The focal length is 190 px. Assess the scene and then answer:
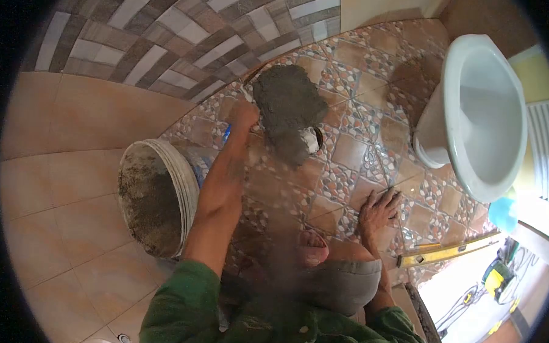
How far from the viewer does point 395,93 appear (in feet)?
1.497

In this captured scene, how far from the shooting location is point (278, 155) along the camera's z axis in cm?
57.9

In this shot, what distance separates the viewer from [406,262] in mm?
486

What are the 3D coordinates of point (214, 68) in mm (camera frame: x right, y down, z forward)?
(-189, -316, 497)

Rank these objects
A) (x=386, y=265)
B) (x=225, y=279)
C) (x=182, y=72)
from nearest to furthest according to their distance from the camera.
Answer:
(x=182, y=72), (x=386, y=265), (x=225, y=279)

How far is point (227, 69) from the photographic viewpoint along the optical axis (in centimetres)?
52.5

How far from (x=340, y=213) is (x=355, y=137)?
0.235 m

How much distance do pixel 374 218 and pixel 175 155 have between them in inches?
22.59

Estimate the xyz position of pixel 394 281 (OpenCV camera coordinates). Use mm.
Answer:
(444, 415, 508)

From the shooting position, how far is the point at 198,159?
45.2cm

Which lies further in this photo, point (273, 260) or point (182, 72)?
point (273, 260)

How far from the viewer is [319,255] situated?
0.579 metres

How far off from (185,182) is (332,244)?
1.571ft

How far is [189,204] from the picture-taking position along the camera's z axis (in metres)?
0.349

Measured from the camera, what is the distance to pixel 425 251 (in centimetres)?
46.0

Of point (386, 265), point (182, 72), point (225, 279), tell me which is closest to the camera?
point (182, 72)

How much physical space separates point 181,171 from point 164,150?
0.059 metres

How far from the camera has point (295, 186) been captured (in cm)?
57.7

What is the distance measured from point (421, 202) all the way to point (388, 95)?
355mm

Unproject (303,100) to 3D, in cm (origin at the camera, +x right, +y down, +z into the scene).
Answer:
(8.5, -21.6, 53.7)

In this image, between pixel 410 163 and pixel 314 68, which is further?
pixel 314 68

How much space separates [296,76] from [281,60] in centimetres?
8.7

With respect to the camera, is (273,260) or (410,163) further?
(273,260)
